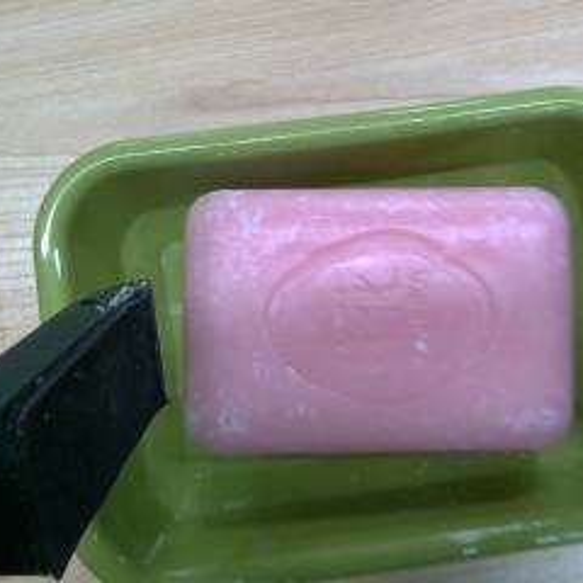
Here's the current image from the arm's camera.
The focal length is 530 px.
If only the right half of the picture were kept, would the part of the green soap dish at (x=88, y=207) be cropped out?
a. yes b. no
a
Sliding the camera sideways to centre the pink soap bar, which way should it move, right or left?
a. right b. left
a
